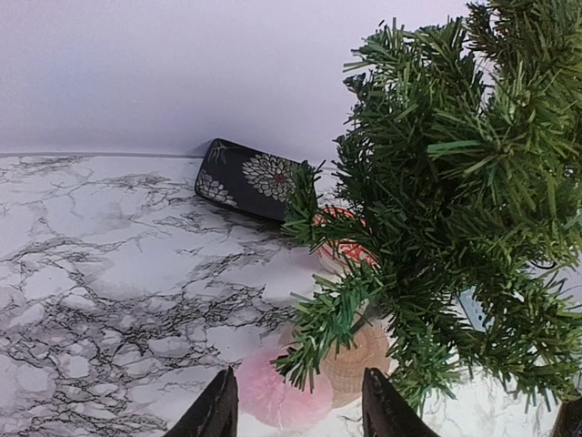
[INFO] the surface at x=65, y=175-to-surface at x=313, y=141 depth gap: 12 inches
